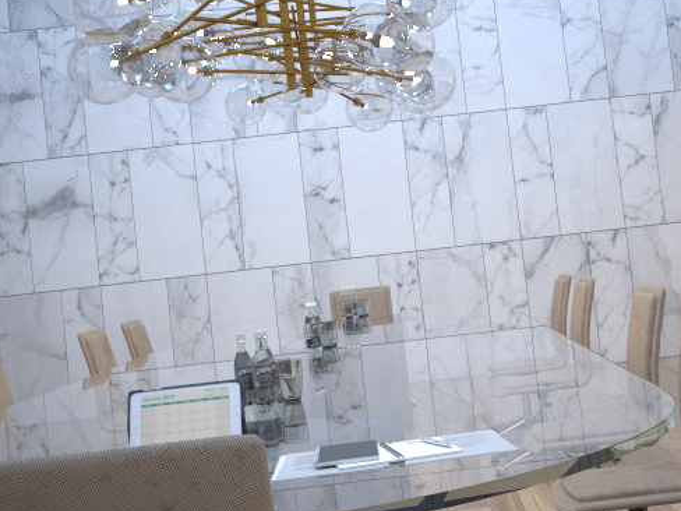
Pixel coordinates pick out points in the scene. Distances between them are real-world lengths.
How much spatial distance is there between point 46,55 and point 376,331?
6.50 m

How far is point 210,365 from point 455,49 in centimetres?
681

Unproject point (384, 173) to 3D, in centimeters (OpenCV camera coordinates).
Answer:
(42, -78, 1174)

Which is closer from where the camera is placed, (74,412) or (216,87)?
(74,412)

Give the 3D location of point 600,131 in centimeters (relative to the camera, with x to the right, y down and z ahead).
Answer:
(248, -117, 1161)

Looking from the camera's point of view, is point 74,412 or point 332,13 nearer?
point 74,412

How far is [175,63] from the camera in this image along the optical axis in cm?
498

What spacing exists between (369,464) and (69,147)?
10020mm

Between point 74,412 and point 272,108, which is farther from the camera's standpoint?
point 272,108

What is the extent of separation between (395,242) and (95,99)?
23.6 ft

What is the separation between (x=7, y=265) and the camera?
11948mm

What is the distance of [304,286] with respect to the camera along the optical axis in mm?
11781

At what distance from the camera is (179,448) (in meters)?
1.78

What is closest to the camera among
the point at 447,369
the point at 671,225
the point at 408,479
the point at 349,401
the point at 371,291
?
the point at 408,479

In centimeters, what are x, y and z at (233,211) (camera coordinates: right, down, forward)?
(-101, -42, 1182)

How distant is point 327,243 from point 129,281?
1.90 m

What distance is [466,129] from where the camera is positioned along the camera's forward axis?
38.3 ft

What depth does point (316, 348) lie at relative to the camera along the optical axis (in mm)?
5835

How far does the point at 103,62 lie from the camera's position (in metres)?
4.61

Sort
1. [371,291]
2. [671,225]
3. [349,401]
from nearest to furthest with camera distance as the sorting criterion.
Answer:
[349,401]
[371,291]
[671,225]

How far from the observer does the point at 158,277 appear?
11.9 m

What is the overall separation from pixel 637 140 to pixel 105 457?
10.4m

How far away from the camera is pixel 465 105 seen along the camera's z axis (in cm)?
1169
